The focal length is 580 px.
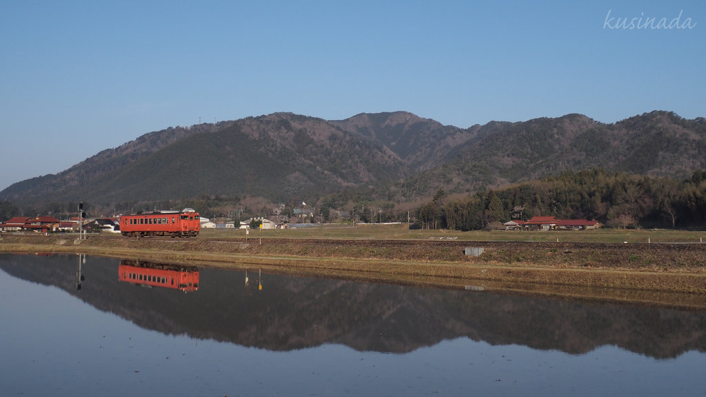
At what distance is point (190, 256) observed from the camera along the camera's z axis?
5325 cm

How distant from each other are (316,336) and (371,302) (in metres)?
7.00

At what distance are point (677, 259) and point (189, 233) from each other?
171ft

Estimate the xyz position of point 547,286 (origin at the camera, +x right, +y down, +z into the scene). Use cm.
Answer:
(1108, 500, 3319)

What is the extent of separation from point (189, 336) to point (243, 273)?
1937cm

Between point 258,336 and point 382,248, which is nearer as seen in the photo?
point 258,336

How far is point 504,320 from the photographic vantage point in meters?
24.4

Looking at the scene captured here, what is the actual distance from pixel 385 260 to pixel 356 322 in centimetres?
1958

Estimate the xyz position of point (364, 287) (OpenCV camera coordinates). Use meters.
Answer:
(0.66, 5.14, 33.59)

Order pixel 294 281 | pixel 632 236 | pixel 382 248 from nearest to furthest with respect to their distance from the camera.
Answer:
pixel 294 281 < pixel 382 248 < pixel 632 236

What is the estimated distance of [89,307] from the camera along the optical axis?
2884 centimetres

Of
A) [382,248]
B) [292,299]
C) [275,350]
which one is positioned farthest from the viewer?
[382,248]

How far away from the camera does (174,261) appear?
51.7 meters

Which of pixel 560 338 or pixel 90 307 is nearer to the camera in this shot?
pixel 560 338

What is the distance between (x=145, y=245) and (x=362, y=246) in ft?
87.7

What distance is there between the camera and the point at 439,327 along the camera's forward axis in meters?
23.6

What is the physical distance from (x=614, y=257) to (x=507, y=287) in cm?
835

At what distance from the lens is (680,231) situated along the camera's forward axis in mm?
64312

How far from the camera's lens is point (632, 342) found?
2091cm

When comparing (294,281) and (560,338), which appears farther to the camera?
(294,281)

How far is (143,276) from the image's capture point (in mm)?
40875

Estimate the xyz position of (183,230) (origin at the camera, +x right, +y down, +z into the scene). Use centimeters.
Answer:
(-1960, 370, 6725)

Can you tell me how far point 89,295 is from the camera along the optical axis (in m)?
32.8
